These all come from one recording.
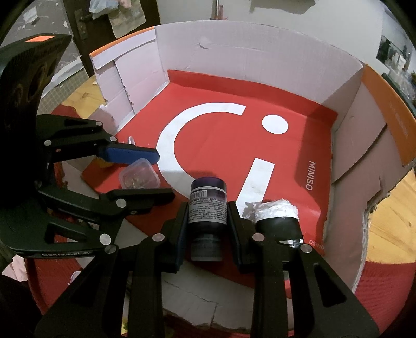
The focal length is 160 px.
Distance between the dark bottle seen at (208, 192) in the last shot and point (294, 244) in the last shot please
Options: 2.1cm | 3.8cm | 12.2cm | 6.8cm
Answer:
6.8cm
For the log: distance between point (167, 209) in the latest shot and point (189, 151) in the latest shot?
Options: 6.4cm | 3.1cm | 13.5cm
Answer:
6.4cm
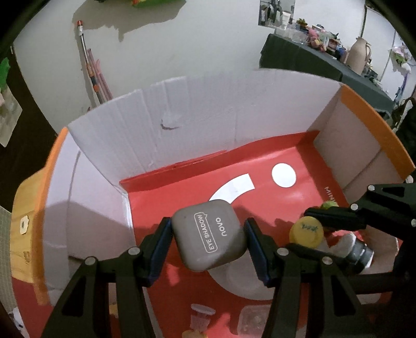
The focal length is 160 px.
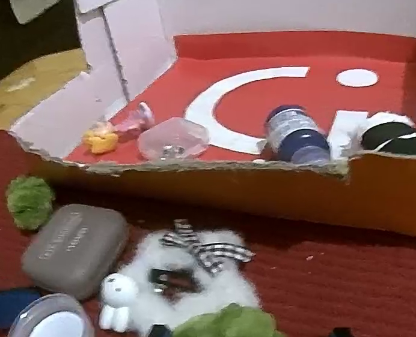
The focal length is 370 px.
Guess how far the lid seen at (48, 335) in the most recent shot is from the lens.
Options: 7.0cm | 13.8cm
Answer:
13.8cm
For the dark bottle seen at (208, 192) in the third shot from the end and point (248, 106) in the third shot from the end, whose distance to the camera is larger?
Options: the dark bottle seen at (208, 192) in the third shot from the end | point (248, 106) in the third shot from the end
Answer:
point (248, 106) in the third shot from the end
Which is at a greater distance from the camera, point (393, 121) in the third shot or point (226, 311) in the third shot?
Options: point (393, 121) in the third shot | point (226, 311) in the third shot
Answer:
point (393, 121) in the third shot
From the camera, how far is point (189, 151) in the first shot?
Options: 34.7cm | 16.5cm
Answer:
16.5cm
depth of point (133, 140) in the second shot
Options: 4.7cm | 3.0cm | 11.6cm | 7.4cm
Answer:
11.6cm
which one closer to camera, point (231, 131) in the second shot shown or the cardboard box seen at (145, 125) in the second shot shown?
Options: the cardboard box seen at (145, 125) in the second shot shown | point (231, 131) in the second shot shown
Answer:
the cardboard box seen at (145, 125) in the second shot shown
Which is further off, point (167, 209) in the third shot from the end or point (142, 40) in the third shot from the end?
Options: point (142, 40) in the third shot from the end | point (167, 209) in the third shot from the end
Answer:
point (142, 40) in the third shot from the end
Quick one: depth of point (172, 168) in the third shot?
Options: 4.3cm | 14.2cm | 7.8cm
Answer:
14.2cm
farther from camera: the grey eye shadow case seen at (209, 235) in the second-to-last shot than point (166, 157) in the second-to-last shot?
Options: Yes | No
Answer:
No
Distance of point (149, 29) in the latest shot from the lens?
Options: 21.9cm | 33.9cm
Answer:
33.9cm
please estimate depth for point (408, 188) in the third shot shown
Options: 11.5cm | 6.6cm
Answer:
11.5cm
